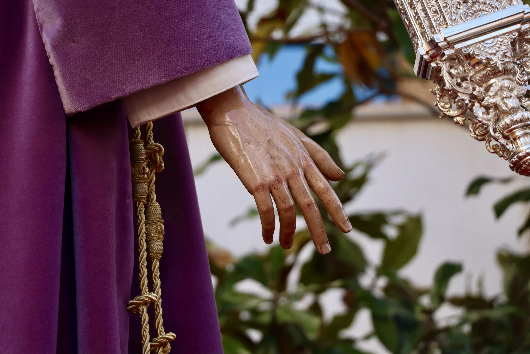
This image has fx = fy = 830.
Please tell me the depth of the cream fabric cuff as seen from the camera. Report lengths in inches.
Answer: 32.9 inches
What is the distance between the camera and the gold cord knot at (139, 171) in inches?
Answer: 35.0 inches
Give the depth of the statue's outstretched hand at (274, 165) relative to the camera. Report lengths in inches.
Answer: 32.1 inches
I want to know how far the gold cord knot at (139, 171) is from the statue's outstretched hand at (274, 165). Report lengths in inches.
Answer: 6.4 inches
